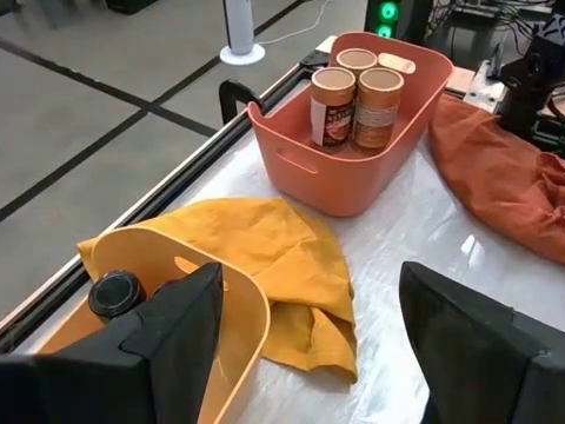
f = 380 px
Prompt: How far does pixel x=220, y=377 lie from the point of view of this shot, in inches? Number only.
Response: 14.7

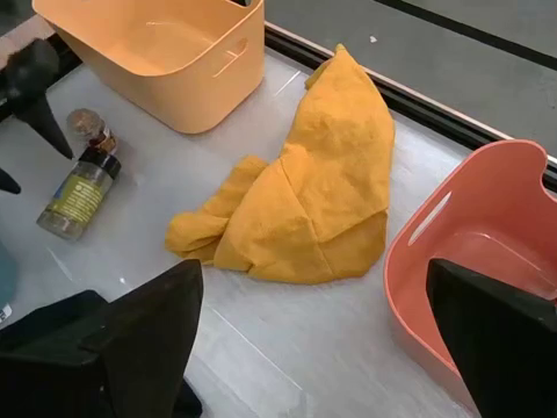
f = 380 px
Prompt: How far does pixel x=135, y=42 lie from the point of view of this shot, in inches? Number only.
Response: 23.1

